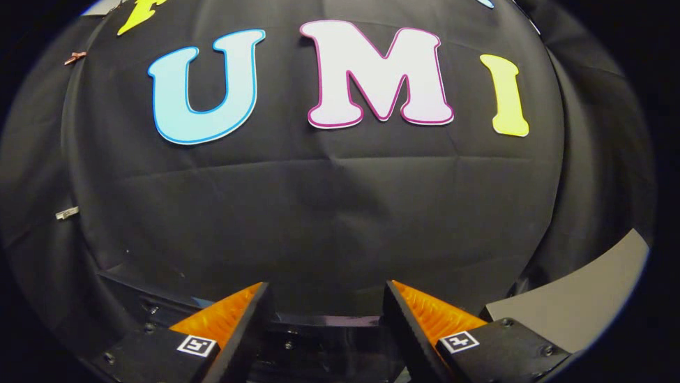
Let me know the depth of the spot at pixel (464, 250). 23.6 in.
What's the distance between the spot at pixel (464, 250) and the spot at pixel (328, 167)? 19.4 in.
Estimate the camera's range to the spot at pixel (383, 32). 16.6 in.
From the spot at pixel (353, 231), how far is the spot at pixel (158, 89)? 26.0 in.
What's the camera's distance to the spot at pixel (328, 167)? 19.5 in.
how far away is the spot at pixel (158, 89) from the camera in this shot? 15.0 in.
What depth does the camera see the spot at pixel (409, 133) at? 19.6 in.
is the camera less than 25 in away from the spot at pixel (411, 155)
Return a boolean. True
